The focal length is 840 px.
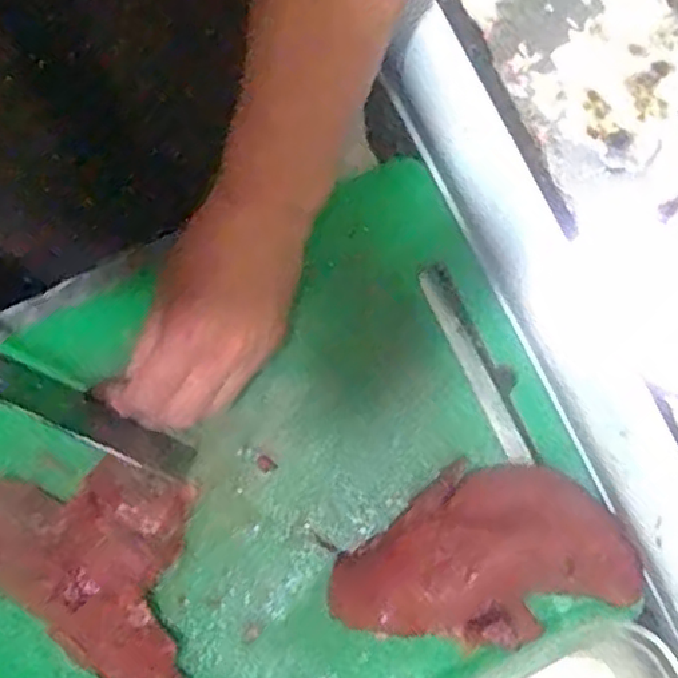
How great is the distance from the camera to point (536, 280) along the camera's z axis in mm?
471

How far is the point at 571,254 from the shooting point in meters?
0.460

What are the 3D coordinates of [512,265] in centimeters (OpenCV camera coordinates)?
(10.2, -4.3, 48.3)

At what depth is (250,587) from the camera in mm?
513

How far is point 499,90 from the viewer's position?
19.10 inches

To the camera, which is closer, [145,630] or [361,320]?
[145,630]

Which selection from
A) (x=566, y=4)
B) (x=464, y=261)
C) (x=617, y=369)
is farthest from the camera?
(x=464, y=261)

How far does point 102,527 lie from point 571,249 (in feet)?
1.010

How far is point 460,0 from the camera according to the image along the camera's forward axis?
502 mm

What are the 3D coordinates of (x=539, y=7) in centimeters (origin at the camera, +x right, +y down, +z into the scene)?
(12.1, -20.0, 49.6)

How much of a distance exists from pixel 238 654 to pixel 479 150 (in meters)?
0.330

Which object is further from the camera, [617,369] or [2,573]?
[2,573]

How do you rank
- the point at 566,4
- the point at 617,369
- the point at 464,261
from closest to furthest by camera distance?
the point at 617,369 < the point at 566,4 < the point at 464,261

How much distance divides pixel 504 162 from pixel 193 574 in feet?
1.013

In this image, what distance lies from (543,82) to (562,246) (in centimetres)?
10.3

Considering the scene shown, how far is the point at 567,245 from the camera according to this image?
0.460m

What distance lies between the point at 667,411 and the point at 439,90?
23.1 cm

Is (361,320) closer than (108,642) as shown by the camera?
No

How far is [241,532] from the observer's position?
0.519m

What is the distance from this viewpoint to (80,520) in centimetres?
50.4

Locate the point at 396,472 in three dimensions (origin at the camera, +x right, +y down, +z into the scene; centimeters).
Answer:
(3.6, 8.3, 52.2)

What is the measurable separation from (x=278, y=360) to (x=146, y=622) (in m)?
0.172

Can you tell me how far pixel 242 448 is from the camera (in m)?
0.528
